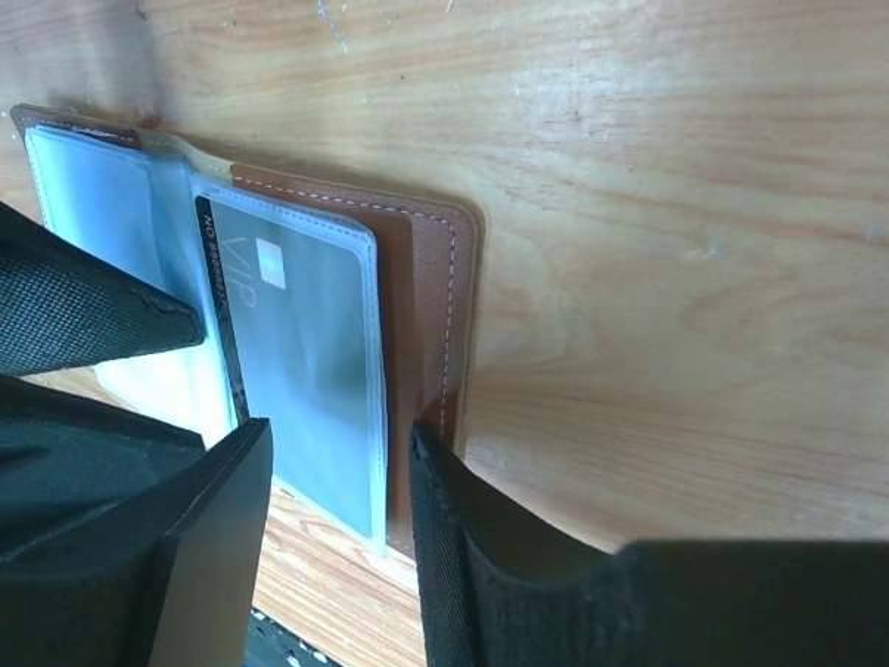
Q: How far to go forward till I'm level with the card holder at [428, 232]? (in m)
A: 0.016 meters.
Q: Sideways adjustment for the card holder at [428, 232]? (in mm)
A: 19 millimeters right.
